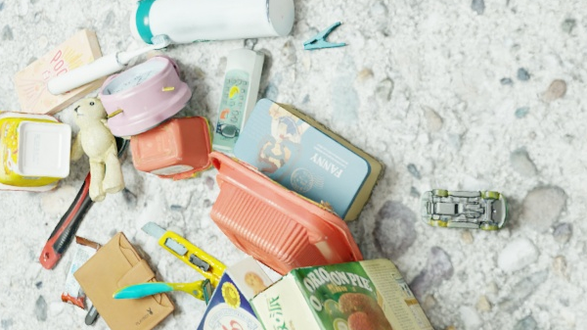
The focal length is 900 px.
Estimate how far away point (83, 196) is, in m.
1.290
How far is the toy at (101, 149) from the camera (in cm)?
123.6
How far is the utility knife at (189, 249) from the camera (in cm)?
118.1
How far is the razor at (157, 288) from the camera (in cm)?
116.8
